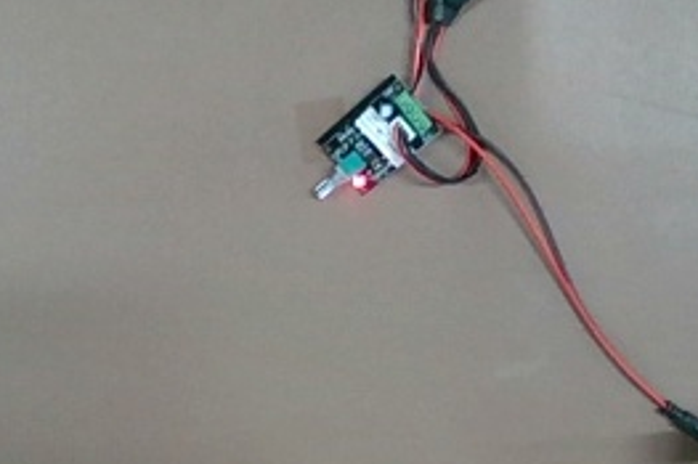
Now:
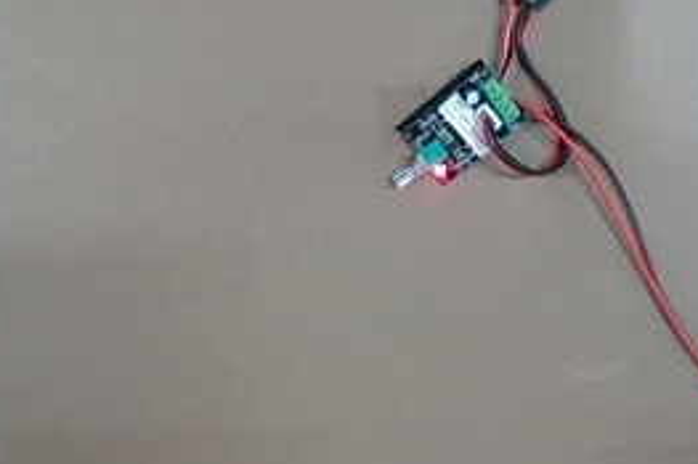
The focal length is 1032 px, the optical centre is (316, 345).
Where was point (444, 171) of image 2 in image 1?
[363, 181]
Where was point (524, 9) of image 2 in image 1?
[432, 26]
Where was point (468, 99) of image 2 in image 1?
[382, 112]
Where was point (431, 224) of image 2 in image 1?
[353, 232]
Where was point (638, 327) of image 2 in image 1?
[553, 326]
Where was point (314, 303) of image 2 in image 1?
[244, 311]
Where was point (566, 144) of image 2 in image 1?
[477, 153]
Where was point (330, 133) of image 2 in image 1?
[254, 148]
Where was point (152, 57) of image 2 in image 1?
[81, 79]
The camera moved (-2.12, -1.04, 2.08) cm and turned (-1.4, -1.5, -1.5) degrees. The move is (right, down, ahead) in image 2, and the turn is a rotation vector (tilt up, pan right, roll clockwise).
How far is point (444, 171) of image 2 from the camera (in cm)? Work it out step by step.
Match in image 1: (363, 181)
Lens distortion: small
Corrected for the turn = (363, 181) rotated by (1.4, 1.5, 1.5) degrees = (395, 156)
Parallax in x = 395 - 444 = -49 px
Pixels from centre = 395 - 316 = 79 px
Depth = (focal length × move right - pixels from centre × move ahead) / parallax = (1032 × (-2.12) - 79 × 2.08) / (-49) = (-2187.84 - 164.32) / (-49) = -2352.16 / (-49) = 48.0 cm
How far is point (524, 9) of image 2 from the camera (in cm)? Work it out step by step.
Match in image 1: (432, 26)
Lens distortion: small
Corrected for the turn = (432, 26) rotated by (1.4, 1.5, 1.5) degrees = (469, 1)
Parallax in x = 469 - 524 = -55 px
Pixels from centre = 469 - 316 = 153 px
Depth = (focal length × move right - pixels from centre × move ahead) / parallax = (1032 × (-2.12) - 153 × 2.08) / (-55) = (-2187.84 - 318.24) / (-55) = -2506.08 / (-55) = 45.6 cm
